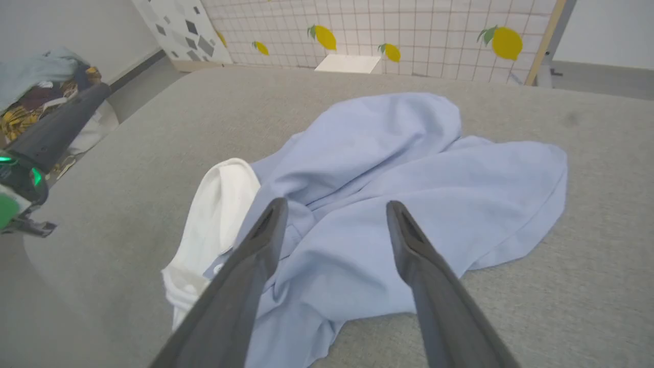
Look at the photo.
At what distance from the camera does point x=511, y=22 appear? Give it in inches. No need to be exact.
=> 26 inches
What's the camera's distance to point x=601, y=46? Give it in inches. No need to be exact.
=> 28 inches
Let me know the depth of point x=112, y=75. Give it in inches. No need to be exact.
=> 63 inches
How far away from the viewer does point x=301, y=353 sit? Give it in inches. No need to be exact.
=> 8 inches
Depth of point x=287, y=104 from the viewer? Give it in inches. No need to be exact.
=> 16 inches
